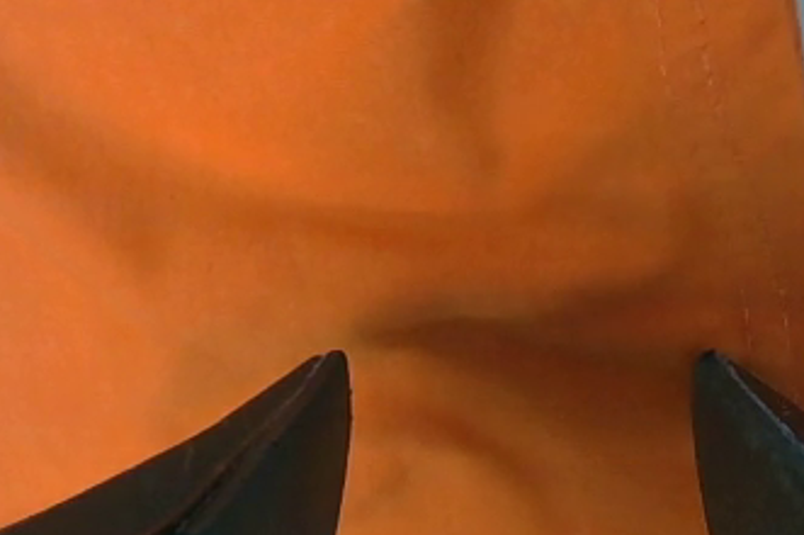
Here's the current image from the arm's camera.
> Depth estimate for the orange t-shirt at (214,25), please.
15.6 cm
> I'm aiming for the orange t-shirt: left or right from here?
left
